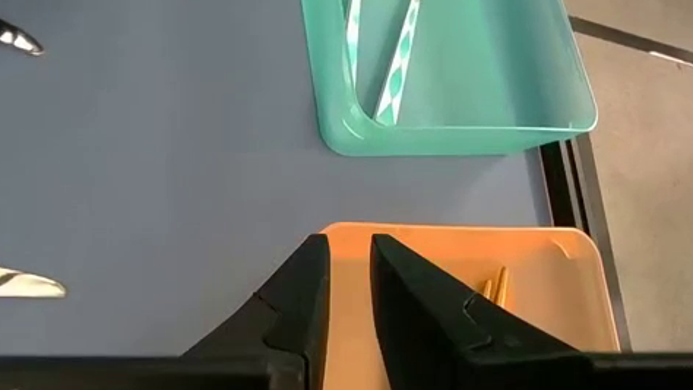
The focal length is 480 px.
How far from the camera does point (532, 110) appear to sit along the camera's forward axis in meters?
0.375

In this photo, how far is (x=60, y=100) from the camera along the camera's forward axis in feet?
0.828

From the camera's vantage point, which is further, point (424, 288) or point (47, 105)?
point (47, 105)

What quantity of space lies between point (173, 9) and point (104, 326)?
0.196 meters

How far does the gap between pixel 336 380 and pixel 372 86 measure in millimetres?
196

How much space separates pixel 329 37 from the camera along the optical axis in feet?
0.951

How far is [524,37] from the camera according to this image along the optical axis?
1.252 feet

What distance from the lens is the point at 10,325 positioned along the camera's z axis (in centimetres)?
21.8

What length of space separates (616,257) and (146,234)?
1686mm

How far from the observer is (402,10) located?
37.3 cm

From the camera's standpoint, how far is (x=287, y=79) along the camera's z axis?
1.036 feet

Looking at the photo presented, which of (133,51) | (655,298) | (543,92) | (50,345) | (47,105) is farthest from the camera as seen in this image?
(655,298)

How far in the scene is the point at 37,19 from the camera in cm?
25.8

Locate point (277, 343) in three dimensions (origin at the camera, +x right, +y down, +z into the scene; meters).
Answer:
(-0.009, 0.019, 0.061)

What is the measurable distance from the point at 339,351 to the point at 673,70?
2.319 m

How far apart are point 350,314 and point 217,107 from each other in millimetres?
151

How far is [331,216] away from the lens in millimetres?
303

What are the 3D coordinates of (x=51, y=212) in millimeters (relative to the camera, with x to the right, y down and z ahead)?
(-153, 9, 237)

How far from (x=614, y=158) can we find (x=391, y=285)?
1.918 meters

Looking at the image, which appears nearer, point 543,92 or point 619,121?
point 543,92

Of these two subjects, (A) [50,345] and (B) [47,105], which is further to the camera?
(B) [47,105]

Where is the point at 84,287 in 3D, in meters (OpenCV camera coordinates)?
(-0.134, 0.047, 0.235)

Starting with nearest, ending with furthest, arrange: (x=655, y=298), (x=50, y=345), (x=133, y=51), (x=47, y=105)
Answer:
(x=50, y=345) < (x=47, y=105) < (x=133, y=51) < (x=655, y=298)
